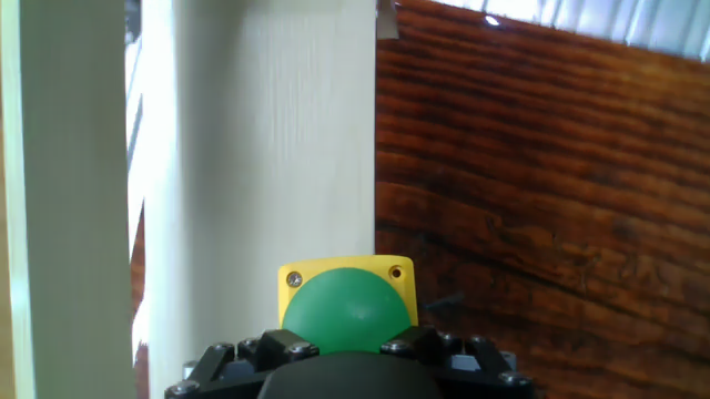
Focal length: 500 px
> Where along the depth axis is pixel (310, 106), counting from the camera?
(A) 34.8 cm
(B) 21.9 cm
(A) 34.8 cm
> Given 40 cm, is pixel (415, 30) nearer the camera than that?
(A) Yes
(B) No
(B) No
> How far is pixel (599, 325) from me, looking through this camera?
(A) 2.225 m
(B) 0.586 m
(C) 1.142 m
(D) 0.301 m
(B) 0.586 m
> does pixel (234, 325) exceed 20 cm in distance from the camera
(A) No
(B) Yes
(B) Yes
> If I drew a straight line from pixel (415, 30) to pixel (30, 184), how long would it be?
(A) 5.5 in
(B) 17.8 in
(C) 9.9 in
(B) 17.8 in
